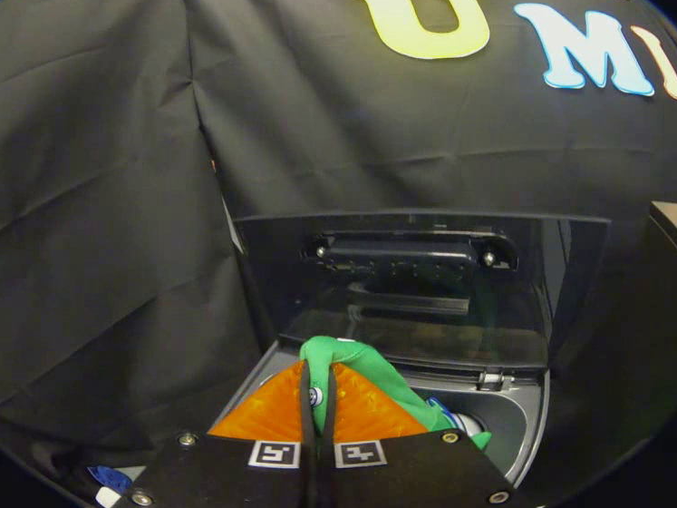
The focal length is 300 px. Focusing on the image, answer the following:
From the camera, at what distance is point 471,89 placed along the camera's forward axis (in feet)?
1.741

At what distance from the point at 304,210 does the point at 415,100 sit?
1.365ft

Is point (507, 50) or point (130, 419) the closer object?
point (507, 50)

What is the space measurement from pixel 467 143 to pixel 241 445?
71.7 centimetres

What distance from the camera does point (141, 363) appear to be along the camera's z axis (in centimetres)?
61.5

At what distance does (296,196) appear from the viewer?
0.732m

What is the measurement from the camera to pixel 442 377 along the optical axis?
0.321 meters

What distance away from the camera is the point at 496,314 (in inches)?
10.48

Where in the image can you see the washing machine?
(515, 437)

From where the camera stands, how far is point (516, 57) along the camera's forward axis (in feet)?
1.470

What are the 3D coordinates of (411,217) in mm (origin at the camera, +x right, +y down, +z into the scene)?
(63, -35, 246)

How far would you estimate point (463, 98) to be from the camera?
0.547 metres

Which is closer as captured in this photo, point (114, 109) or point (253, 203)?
point (114, 109)

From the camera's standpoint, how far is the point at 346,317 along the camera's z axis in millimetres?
343

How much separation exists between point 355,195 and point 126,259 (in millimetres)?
581

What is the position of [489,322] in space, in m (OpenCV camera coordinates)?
(0.158, 0.083, 0.275)

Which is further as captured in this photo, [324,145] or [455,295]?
[324,145]

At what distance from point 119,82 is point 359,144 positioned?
2.038 ft
